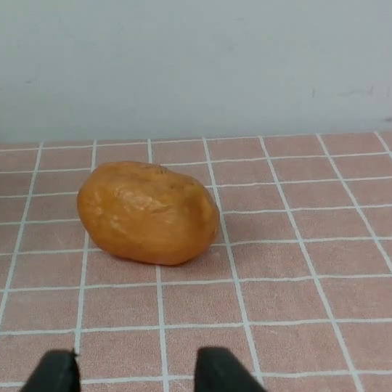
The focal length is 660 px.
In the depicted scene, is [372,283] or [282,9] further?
[282,9]

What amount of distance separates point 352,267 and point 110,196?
13.9cm

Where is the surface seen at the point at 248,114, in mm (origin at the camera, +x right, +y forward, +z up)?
(40, 535, 65)

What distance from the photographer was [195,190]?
0.368 metres

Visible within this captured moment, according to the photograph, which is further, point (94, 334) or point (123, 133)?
point (123, 133)

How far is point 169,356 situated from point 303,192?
168mm

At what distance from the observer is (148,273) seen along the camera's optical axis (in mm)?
374

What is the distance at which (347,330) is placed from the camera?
0.336 meters

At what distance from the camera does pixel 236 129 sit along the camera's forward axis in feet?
1.780

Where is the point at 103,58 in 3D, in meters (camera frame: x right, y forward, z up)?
(-0.070, 0.501, 0.104)

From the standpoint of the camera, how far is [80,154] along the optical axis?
49.6cm

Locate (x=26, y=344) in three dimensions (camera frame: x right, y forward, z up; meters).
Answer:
(-0.086, 0.325, -0.076)

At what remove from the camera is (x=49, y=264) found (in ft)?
1.248

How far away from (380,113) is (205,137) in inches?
5.33

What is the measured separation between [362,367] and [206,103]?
269mm

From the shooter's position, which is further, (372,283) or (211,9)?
(211,9)

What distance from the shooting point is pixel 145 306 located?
0.351 m

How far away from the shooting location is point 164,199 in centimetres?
35.8

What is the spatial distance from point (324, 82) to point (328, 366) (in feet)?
0.878

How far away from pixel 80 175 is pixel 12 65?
109 mm

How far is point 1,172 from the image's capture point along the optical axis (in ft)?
1.558
